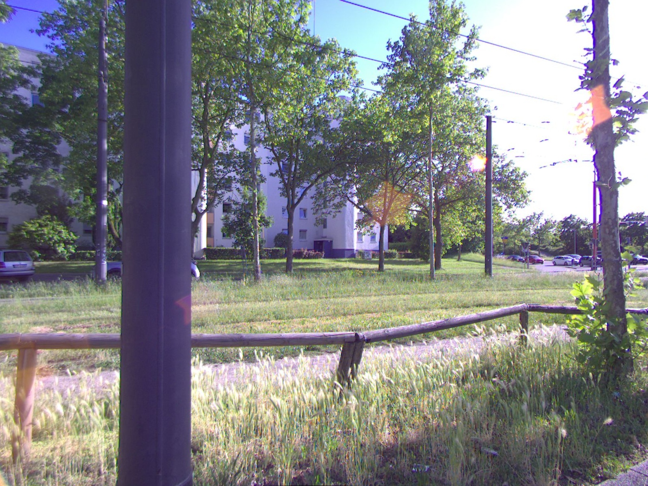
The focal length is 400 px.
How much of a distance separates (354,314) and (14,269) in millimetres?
17020

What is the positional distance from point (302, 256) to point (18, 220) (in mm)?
26278

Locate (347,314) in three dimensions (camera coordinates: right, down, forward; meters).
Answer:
(0.49, 1.44, 8.40)

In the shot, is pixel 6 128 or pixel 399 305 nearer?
pixel 399 305

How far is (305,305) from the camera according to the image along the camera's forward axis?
941 cm

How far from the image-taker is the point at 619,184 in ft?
14.4

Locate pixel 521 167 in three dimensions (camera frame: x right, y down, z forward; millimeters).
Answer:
(15754, -5806, 32193)

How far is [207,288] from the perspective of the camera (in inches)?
443

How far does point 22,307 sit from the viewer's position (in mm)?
8668

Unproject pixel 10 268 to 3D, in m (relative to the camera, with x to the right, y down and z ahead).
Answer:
(-13.81, 1.08, 17.23)

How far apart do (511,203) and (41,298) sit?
3381cm

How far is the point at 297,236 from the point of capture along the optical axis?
52.6 metres

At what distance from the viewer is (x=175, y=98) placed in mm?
1878

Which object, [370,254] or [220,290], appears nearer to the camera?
[220,290]

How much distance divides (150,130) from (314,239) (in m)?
52.4

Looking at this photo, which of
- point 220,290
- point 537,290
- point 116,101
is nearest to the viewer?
point 116,101

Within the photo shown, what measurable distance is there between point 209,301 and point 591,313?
8.05m

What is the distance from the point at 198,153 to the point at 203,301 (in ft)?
58.1

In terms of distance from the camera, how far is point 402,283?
14.8 m

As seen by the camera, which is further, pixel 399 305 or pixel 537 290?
pixel 537 290

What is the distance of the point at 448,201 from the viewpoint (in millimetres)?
36997

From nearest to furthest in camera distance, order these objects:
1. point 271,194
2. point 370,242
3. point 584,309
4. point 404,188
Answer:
1. point 584,309
2. point 404,188
3. point 271,194
4. point 370,242

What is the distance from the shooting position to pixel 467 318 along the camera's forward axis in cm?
788
